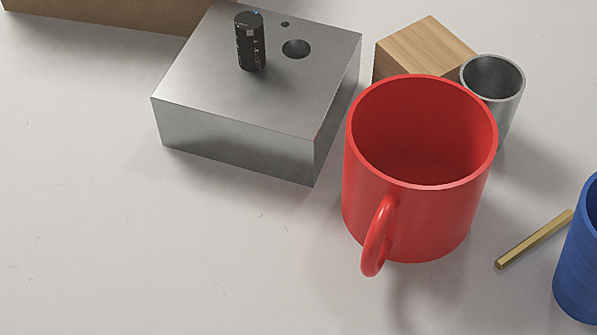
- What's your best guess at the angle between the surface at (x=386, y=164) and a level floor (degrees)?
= 0
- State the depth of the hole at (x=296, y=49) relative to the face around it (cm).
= 1.4
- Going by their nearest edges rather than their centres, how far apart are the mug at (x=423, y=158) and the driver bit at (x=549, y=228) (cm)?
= 2.5
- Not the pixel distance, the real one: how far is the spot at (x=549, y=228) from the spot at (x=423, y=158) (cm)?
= 9.9
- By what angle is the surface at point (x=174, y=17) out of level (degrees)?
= 90
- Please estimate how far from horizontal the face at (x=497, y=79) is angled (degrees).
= 89
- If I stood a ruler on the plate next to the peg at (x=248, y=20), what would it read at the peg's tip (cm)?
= 3.7
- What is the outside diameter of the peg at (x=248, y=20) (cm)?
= 1.9
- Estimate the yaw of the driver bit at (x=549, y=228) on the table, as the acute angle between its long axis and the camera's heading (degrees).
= 56
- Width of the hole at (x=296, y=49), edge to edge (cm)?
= 2.0
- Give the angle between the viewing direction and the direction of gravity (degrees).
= 38
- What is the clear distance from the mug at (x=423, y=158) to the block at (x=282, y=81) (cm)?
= 2.0
